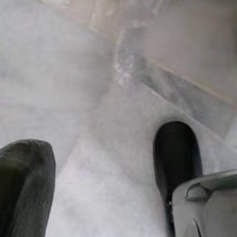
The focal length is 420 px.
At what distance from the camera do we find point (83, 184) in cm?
65.2

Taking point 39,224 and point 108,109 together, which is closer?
point 39,224

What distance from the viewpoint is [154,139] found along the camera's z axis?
0.64m

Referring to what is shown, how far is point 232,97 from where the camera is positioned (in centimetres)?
63.3

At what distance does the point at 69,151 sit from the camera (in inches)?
25.88

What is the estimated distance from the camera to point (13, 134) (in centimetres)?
67.0

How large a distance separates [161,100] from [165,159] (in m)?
0.10

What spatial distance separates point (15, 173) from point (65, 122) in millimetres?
589

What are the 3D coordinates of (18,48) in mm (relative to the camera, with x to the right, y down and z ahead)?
(-164, -113, 674)

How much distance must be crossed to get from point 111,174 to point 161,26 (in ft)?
0.80

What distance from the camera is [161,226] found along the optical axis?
2.090ft

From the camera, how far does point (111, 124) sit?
65.1 centimetres

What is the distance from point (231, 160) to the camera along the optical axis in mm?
632

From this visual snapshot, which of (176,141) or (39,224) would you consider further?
(176,141)

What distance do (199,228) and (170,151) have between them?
0.926 ft

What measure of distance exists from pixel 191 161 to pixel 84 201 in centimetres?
18.0

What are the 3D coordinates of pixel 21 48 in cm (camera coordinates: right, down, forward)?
(-15.7, -11.3, 67.3)

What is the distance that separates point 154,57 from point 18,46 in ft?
0.73

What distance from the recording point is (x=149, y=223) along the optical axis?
639 mm

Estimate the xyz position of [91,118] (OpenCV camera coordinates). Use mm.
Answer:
(-42, 0, 655)

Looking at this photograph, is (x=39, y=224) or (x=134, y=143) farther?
(x=134, y=143)
